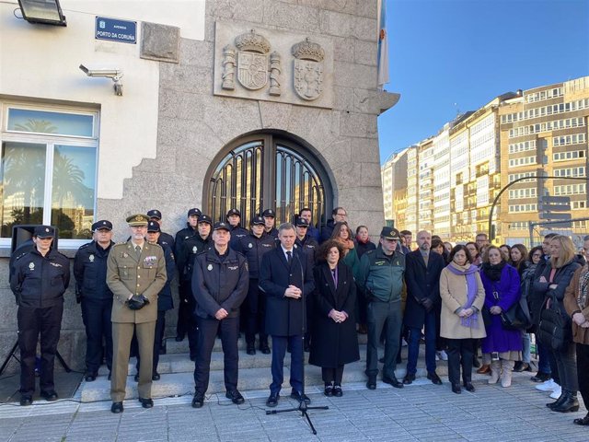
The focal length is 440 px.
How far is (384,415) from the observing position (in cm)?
486

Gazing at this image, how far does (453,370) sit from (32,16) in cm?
769

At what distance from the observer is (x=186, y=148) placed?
7.08m

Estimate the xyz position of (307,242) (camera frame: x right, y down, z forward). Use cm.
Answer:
(20, 33, 670)

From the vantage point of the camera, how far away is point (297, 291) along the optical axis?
5039 millimetres

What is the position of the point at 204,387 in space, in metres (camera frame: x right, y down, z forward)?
(-1.03, 1.91, 5.04)

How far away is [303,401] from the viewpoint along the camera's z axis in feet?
15.8

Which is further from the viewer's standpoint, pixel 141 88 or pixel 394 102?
pixel 394 102

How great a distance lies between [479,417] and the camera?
485 cm

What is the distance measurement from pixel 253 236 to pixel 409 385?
3.02 meters

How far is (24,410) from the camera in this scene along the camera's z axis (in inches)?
192

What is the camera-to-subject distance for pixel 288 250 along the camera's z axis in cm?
532

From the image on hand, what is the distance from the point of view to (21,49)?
6.46 meters

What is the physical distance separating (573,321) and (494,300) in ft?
4.37

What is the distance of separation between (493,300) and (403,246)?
197cm

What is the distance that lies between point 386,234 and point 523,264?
2.73 m

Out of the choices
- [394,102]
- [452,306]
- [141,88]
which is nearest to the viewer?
[452,306]

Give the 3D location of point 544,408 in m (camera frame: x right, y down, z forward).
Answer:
(2.95, 2.21, 5.18)

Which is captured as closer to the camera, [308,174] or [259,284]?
[259,284]

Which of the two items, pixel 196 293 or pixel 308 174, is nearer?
pixel 196 293

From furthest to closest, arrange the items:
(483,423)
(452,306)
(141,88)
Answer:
(141,88), (452,306), (483,423)

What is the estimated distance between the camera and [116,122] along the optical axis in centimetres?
677

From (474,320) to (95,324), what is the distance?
5.00 m
